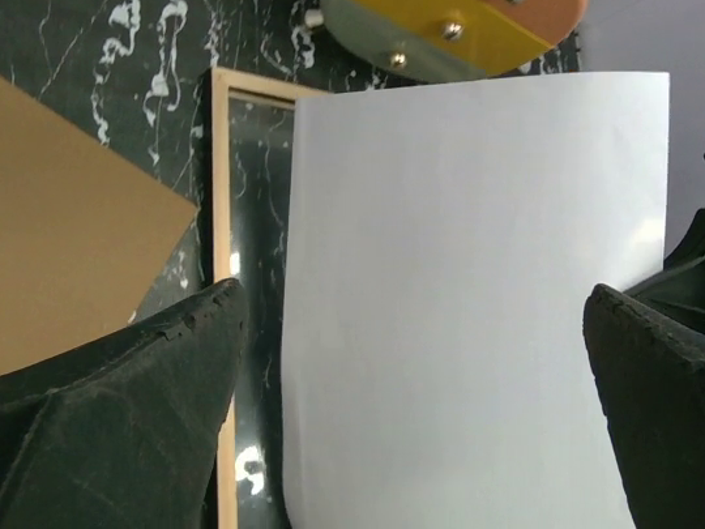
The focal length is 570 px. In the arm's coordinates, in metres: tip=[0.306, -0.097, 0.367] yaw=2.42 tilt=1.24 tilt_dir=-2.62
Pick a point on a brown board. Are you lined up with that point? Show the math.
Brown board: pixel (31, 229)
Going straight down, the gripper lands at: (76, 326)
Offset right in the picture ~ -0.036 m
Offset up in the picture ~ 0.065 m
Picture right, in the arm's axes = (cos(yaw), sin(yaw)) = (cos(2.42), sin(2.42)) = (-0.751, 0.661)
Picture up, in the arm's axes = (-sin(yaw), cos(yaw)) = (-0.661, -0.751)
Move = offset right * picture right + offset up * picture up = -0.036 * (-0.751, 0.661) + 0.065 * (-0.661, -0.751) = (-0.016, -0.073) m
New position = tip + move = (0.306, -0.097) + (-0.016, -0.073) = (0.290, -0.170) m
Length of the move = sqrt((-0.016)**2 + (-0.073)**2) = 0.075 m
Lined up (within 0.02 m)? 0.075 >= 0.02, so no
